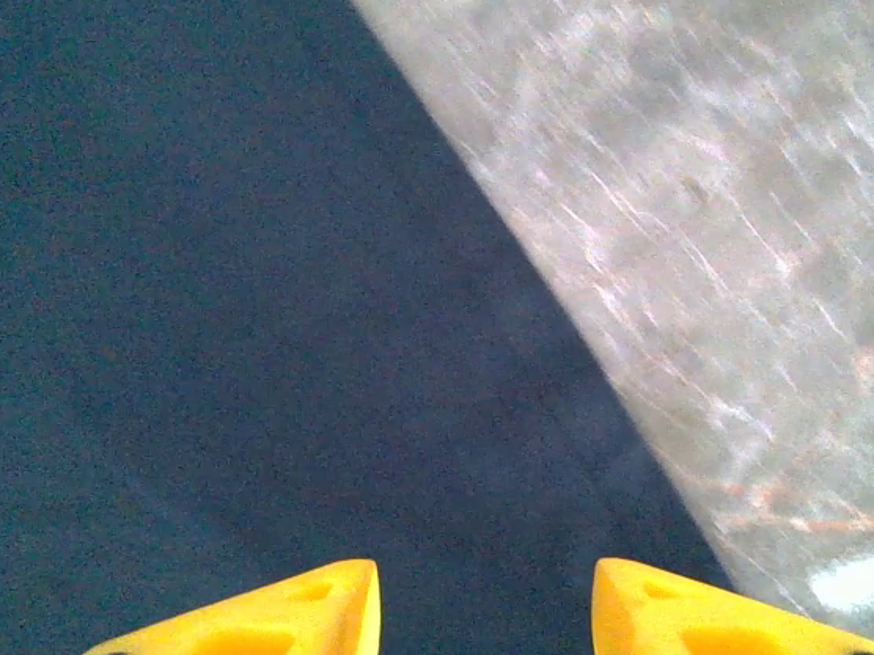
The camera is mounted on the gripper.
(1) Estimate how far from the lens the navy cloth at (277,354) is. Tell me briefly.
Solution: It's about 0.253 m away.
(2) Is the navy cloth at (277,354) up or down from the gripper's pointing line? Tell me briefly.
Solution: Move the gripper down.
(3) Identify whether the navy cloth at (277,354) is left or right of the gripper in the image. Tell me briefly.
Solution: I'm going with left.
